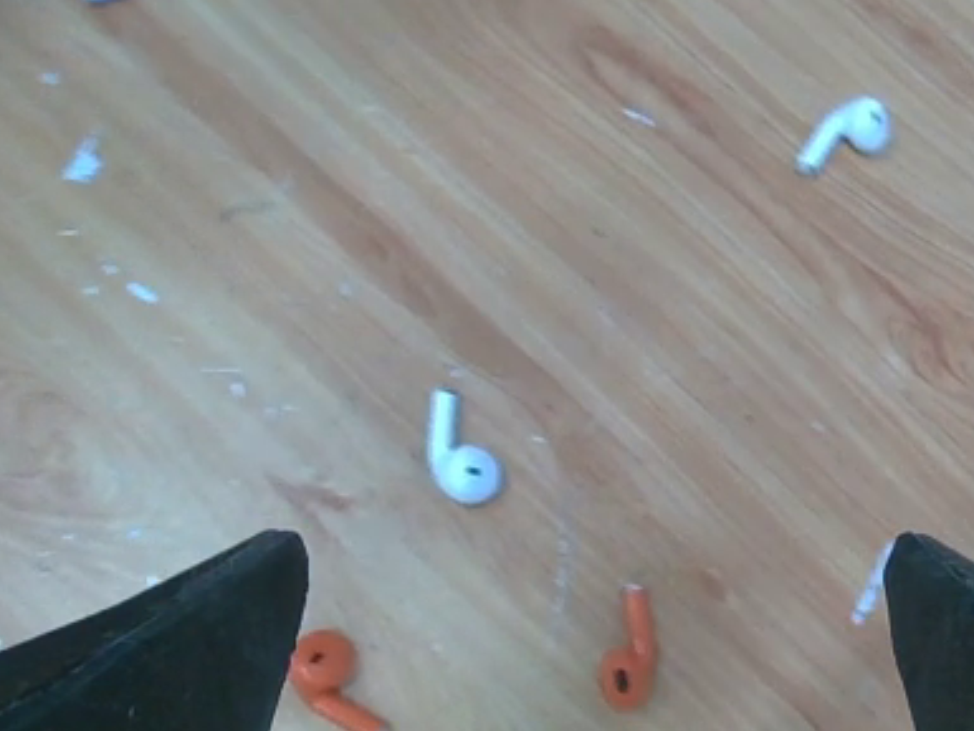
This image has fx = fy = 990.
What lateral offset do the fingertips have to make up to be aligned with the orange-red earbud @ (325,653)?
2.8 inches left
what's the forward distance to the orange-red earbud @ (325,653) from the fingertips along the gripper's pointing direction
Roughly 1.4 inches
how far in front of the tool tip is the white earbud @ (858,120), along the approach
Roughly 7.4 inches
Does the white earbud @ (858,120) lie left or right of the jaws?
Right
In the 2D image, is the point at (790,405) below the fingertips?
No
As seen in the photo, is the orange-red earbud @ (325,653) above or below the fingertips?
Below
